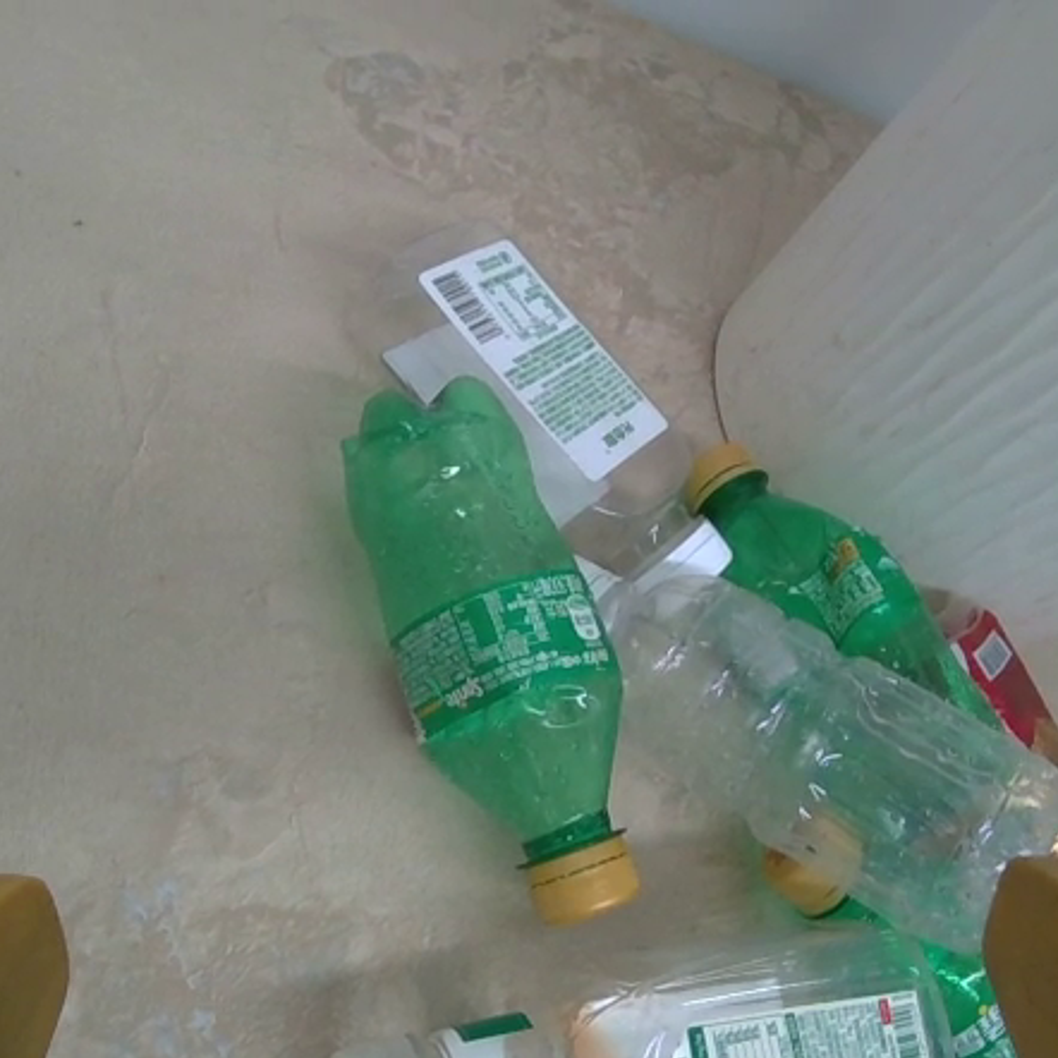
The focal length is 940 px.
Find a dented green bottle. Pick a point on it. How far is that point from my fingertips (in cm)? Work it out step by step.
Where the fingertips would meet: pixel (515, 908), depth ≈ 9.4 cm
Dented green bottle: pixel (482, 621), depth ≈ 25.1 cm
Forward = object depth − fingertip depth = 25.1 − 9.4 = 15.7 cm
Right of the fingertips ≈ -0.8 cm
Down from the fingertips ≈ -2.0 cm
Straight-line distance = √(forward² + right² + down²) = √(15.7² + (-0.8)² + (-2.0)²) = 15.8 cm
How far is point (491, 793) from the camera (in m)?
0.262
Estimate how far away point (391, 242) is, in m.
0.376
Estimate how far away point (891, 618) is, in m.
0.318
